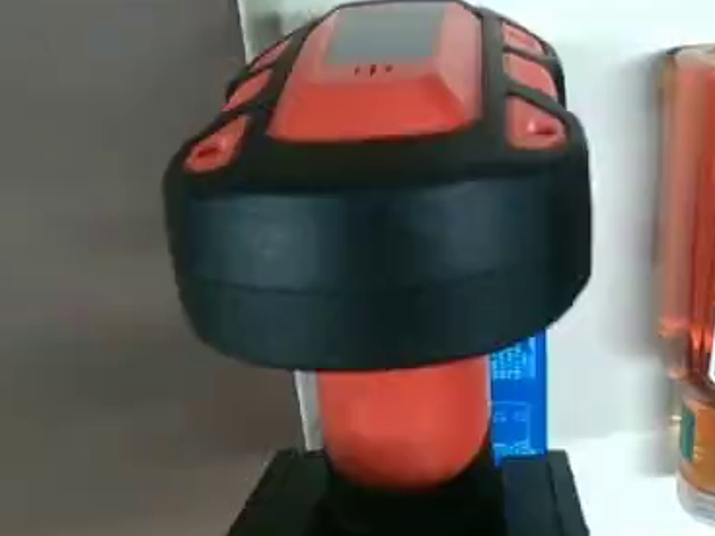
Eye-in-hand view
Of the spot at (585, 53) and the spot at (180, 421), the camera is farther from the spot at (180, 421).
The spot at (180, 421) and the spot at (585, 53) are 24.7 cm apart.
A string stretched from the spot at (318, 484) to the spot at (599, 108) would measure 21.4 cm.
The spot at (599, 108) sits 29.0 cm from the camera.
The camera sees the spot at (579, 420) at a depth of 35.1 cm.
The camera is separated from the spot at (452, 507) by 11.7 cm.
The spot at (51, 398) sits 37.3 cm from the camera.
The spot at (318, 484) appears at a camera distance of 13.1 cm.
